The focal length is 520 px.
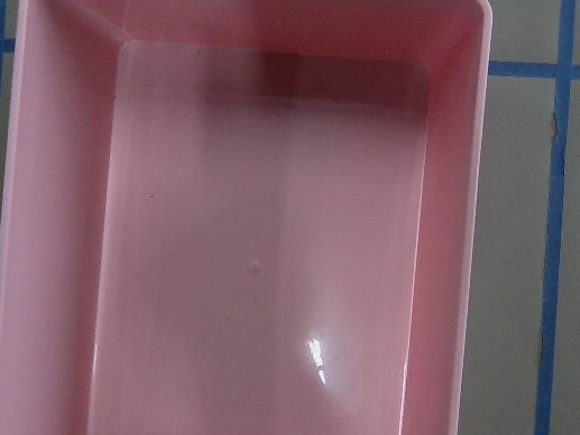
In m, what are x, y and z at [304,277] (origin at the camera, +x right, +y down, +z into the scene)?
(0.010, 0.042, 0.367)

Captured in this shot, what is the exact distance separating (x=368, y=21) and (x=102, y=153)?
0.201 m

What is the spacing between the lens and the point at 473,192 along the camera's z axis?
10.21 inches

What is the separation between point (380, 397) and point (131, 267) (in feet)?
0.649

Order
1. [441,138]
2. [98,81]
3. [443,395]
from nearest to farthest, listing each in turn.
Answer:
[443,395]
[441,138]
[98,81]

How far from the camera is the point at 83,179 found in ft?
1.138

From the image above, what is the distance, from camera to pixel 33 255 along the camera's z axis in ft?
0.992

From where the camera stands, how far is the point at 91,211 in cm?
36.0

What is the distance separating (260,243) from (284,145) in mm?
72

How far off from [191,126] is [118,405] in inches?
8.07

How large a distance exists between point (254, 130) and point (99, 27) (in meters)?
0.119

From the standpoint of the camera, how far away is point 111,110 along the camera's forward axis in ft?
1.220

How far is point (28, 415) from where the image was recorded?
31.3 centimetres

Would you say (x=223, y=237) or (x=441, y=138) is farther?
(x=223, y=237)

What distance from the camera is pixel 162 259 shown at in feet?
1.227

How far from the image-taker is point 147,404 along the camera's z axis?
1.240ft

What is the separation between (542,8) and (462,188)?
0.175 m

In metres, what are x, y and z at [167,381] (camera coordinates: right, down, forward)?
(-0.086, 0.116, 0.376)

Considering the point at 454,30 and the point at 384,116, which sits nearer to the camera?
the point at 454,30

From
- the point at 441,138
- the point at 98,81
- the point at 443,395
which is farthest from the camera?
the point at 98,81

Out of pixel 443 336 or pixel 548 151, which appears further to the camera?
pixel 548 151

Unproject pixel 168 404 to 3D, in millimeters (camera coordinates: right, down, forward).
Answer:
(-85, 132, 377)

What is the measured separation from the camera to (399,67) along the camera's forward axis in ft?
1.165
